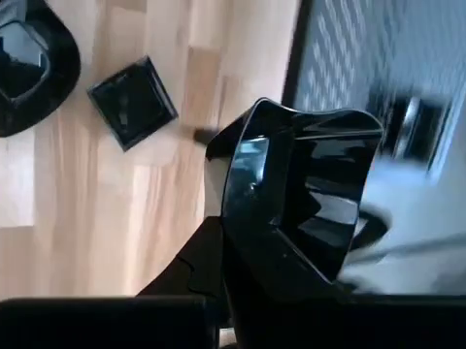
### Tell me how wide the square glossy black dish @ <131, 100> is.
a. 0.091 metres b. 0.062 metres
b

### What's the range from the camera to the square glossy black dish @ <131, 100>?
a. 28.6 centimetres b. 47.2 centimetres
a

